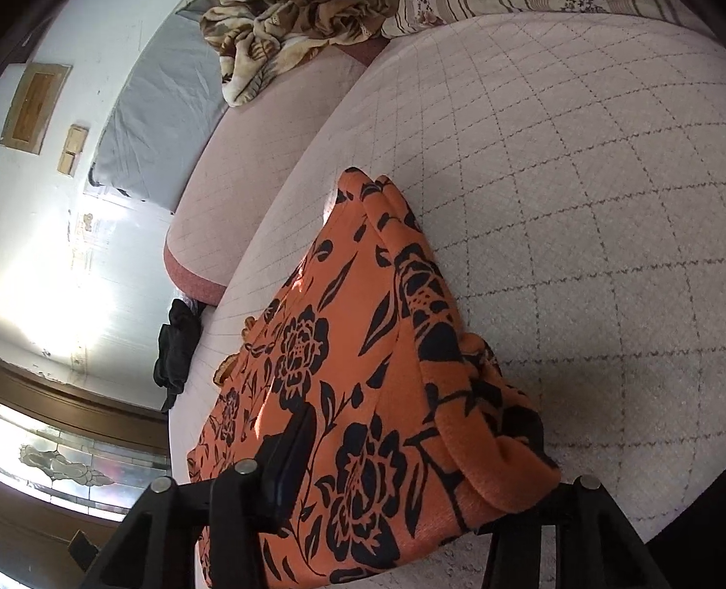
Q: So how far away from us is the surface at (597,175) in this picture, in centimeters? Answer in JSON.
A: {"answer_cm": 10.1}
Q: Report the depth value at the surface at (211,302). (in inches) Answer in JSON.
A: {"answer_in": 29.4}
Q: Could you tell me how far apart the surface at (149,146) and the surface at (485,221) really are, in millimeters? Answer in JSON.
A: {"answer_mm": 878}
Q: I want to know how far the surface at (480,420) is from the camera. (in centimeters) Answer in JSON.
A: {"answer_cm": 6.8}
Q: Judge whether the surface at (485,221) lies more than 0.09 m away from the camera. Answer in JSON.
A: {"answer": true}
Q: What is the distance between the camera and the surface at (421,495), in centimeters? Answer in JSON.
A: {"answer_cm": 6.9}
